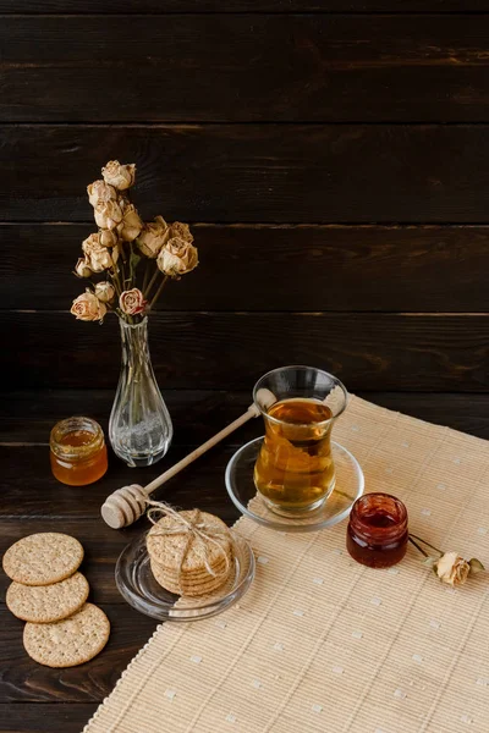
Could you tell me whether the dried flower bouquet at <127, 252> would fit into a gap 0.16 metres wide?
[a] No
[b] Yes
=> b
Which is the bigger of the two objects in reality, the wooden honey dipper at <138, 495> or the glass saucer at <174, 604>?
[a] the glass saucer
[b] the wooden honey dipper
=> b
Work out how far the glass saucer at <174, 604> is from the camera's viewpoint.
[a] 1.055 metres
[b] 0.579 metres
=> a
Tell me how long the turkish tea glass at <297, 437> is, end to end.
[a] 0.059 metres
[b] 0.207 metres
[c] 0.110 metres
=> c
